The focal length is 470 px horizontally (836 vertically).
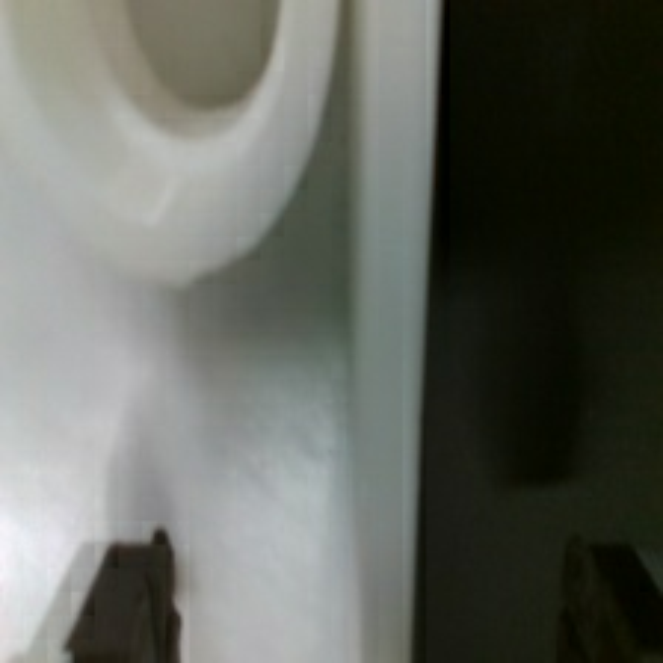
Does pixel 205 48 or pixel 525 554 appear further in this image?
pixel 525 554

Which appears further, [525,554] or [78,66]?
[525,554]

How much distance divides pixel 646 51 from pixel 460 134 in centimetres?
3.5

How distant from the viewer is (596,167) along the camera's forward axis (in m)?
0.091

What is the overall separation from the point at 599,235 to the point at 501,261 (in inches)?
0.77

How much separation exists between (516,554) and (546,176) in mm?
51

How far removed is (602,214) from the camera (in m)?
0.093

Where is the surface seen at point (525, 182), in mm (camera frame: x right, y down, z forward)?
(37, -16, 91)

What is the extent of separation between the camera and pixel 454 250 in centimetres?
9.3

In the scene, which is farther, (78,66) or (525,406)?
(525,406)

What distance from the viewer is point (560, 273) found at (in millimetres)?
96

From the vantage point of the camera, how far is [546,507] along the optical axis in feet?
0.355

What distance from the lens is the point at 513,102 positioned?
0.088 meters

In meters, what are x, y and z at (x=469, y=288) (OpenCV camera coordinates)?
(0.027, -0.004, 0.096)

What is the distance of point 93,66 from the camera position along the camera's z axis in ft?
0.249

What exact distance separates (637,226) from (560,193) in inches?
0.66

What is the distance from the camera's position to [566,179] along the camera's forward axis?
91mm

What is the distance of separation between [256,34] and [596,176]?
2.62 inches

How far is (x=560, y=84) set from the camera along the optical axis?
87mm

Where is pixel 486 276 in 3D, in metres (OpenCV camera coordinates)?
(0.031, -0.006, 0.095)
